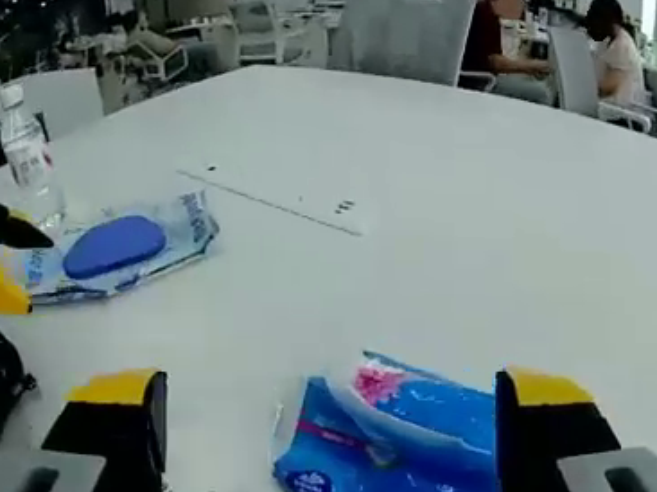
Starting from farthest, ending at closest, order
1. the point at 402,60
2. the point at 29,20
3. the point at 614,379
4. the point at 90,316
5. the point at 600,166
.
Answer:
the point at 29,20 > the point at 402,60 > the point at 600,166 > the point at 90,316 > the point at 614,379

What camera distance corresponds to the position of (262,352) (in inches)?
10.13

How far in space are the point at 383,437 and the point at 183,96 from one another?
923 mm

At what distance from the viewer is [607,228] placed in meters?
0.350

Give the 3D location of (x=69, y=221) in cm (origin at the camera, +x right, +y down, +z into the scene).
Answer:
(-32.8, -2.3, 40.1)

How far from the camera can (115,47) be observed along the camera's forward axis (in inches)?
134.78

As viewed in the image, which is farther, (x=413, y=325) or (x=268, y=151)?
(x=268, y=151)

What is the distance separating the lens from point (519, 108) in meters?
0.707

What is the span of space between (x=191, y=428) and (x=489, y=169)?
17.83 inches

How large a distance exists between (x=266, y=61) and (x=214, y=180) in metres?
2.709

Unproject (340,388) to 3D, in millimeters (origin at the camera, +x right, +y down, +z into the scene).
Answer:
(6, 70, 178)

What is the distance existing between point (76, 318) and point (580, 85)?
178.9cm

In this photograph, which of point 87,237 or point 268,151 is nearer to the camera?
point 87,237

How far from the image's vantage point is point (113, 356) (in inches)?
9.78

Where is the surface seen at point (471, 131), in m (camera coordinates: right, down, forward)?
(0.241, -0.187, 0.586)

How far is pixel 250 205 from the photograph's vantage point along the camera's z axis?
1.362 feet

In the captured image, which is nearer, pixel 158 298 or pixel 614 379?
pixel 614 379

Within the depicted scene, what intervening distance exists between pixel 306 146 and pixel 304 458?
0.452m

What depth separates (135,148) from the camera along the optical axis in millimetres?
584

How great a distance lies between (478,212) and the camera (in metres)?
0.387

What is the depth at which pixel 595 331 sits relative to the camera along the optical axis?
0.246m

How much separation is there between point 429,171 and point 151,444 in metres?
0.454

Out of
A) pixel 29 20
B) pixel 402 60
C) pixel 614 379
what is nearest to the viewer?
pixel 614 379
